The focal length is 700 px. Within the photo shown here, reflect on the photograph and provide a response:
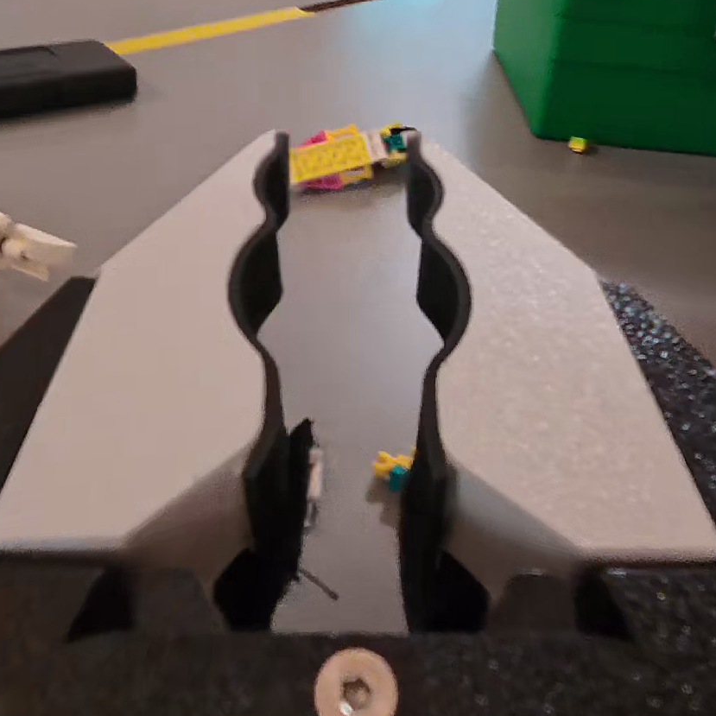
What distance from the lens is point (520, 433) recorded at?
77 millimetres

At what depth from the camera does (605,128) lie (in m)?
0.40

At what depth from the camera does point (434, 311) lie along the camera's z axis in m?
0.11

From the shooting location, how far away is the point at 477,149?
390 mm

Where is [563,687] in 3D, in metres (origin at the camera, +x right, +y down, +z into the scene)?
(0.015, 0.022, 0.057)

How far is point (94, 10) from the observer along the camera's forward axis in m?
0.51

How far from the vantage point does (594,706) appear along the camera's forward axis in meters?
0.06

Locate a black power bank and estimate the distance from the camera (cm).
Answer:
(3, 82), 34.3 cm

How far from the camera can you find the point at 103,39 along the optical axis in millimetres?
466

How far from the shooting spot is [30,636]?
2.45 inches

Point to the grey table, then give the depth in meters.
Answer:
(147, 190), 0.320 meters

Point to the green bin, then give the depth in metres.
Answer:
[623, 47], 0.364 metres
